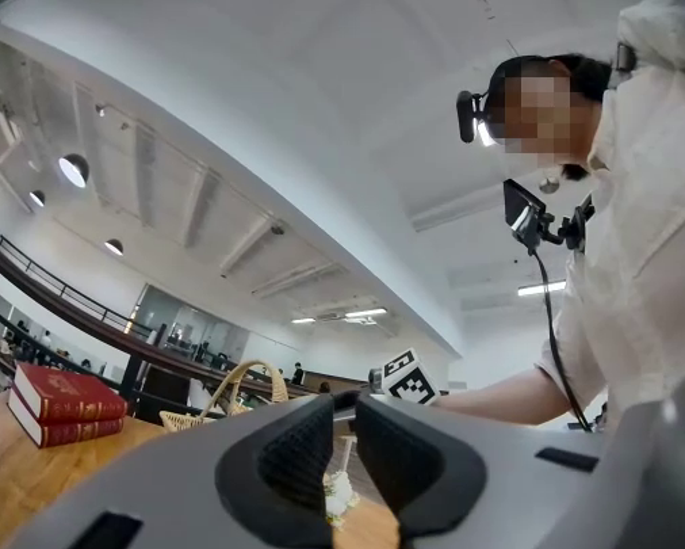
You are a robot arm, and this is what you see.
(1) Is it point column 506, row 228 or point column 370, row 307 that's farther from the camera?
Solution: point column 370, row 307
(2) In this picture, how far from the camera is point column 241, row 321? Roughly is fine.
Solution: 6.2m
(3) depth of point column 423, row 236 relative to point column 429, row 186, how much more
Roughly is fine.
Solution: 0.6m
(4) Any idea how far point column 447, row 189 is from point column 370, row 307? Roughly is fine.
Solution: 3.3m
